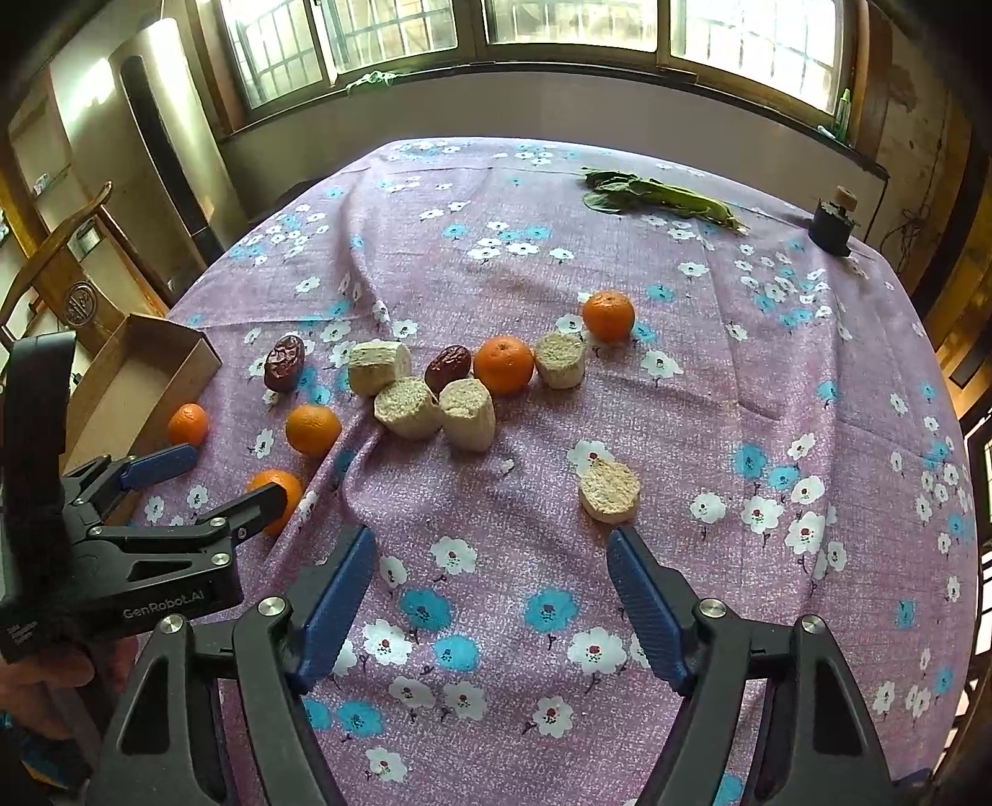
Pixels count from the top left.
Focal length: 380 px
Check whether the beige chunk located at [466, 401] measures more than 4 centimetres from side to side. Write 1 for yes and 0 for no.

0

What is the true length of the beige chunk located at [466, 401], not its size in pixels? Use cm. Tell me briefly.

About 3.7 centimetres, I think.

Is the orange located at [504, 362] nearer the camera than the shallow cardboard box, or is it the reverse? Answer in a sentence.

The orange sits closer.

